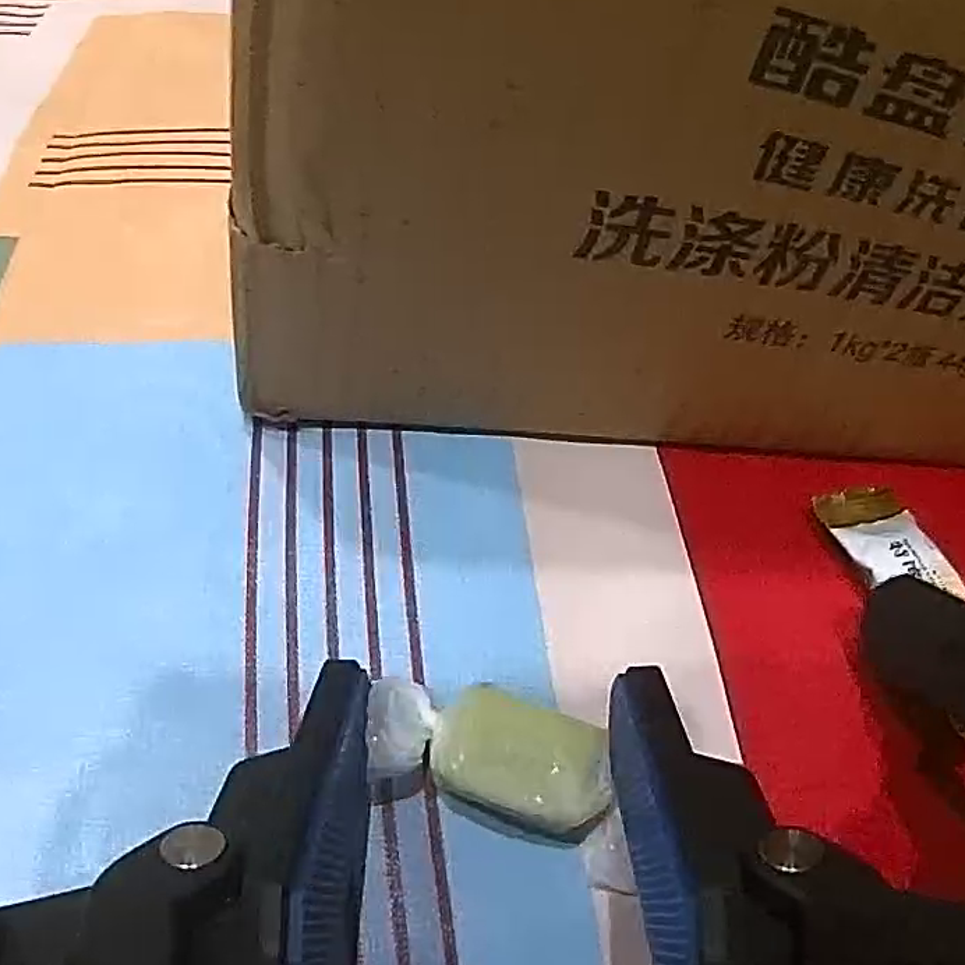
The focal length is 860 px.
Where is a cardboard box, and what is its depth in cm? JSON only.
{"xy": [745, 31], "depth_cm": 9.6}
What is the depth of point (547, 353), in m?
0.14
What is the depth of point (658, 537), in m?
0.16
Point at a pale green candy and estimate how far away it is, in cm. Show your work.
Location: (527, 760)
Edge pixels: (503, 814), (545, 708)
Span in the image = √((545 − 503)² + (814 − 708)²) = 114 px
Real span ≈ 1.7 cm
Distance = focal length × real span / span in the image = 860 × 1.7 / 114 = 12.8 cm
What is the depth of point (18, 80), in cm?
22.7
